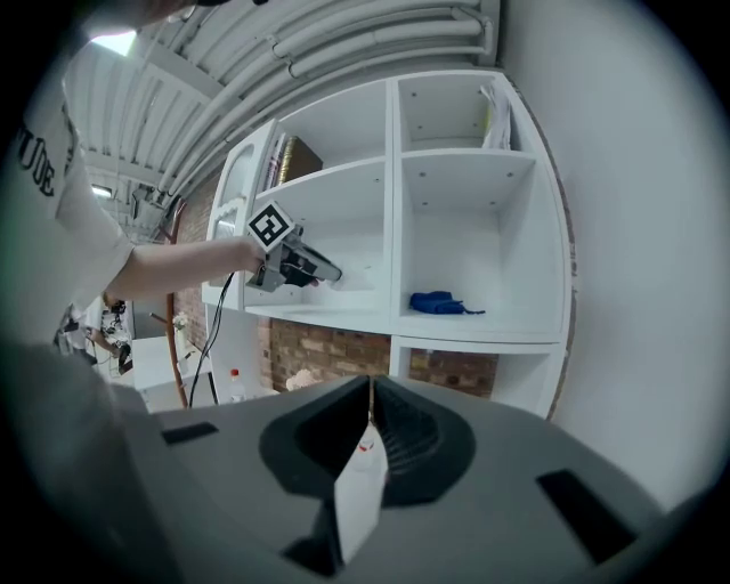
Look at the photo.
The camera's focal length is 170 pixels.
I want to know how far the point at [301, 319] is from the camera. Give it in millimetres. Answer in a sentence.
The camera sees the point at [301, 319] at a depth of 333 millimetres.

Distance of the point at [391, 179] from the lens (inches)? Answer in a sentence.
The point at [391, 179] lies at roughly 11 inches from the camera.

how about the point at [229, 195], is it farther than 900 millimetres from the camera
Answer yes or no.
No

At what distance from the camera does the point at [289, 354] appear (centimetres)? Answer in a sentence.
Along the camera's viewing axis, the point at [289, 354] is 75 centimetres out.

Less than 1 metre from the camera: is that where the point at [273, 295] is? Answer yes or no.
Yes

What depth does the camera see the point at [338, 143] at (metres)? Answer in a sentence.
The z-distance from the camera to the point at [338, 143] is 0.53 metres.

